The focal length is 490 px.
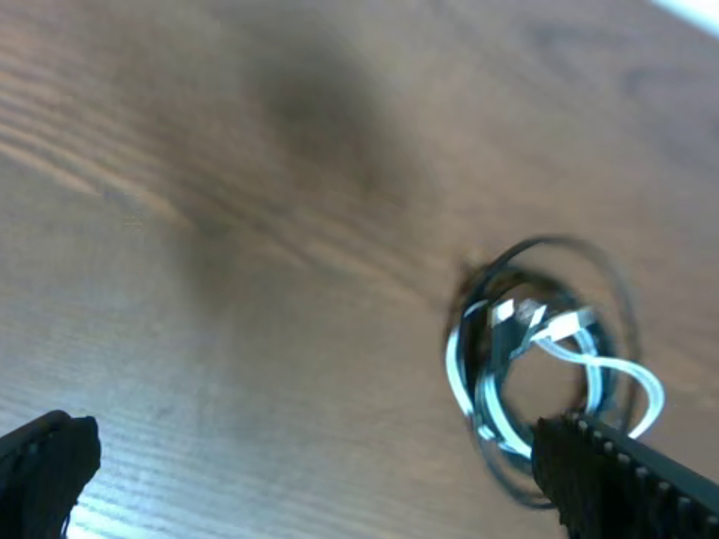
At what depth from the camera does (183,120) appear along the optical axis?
0.990 ft

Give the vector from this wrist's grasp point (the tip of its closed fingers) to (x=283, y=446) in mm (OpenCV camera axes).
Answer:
(-37, 74, 197)

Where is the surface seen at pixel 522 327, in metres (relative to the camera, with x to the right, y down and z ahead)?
(0.098, 0.035, 0.303)

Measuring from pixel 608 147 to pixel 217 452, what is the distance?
0.38 metres

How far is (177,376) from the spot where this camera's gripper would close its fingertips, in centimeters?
20.9

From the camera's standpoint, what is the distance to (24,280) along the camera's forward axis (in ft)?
0.84

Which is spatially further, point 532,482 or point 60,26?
point 532,482

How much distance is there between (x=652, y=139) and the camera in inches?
17.25

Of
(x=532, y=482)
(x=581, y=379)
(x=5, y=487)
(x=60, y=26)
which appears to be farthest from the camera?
(x=581, y=379)

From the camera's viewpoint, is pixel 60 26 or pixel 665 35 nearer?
pixel 60 26

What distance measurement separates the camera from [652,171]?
432 millimetres

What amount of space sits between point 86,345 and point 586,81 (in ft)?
1.41

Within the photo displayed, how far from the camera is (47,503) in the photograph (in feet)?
0.25

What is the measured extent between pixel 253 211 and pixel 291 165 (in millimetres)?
42

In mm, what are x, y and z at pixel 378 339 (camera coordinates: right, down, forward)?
(12, 46, 323)

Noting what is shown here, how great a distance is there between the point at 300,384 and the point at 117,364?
0.11 m

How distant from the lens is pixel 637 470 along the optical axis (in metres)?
0.07

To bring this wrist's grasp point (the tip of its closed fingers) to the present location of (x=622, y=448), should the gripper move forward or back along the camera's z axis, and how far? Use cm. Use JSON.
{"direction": "back", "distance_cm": 1.7}

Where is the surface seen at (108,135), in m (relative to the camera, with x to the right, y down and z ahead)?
(-0.153, -0.082, 0.284)

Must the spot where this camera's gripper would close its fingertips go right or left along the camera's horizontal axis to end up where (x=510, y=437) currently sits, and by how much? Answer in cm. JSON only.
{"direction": "right", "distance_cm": 10.6}

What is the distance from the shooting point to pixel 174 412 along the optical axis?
0.896 feet

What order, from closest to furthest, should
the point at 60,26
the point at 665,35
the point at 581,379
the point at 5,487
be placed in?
the point at 5,487 < the point at 60,26 < the point at 581,379 < the point at 665,35

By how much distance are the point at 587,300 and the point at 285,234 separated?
0.24 meters

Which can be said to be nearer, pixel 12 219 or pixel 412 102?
pixel 12 219

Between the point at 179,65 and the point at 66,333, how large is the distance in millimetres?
181

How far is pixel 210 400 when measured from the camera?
28.1 centimetres

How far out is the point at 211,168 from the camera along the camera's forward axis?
0.994 ft
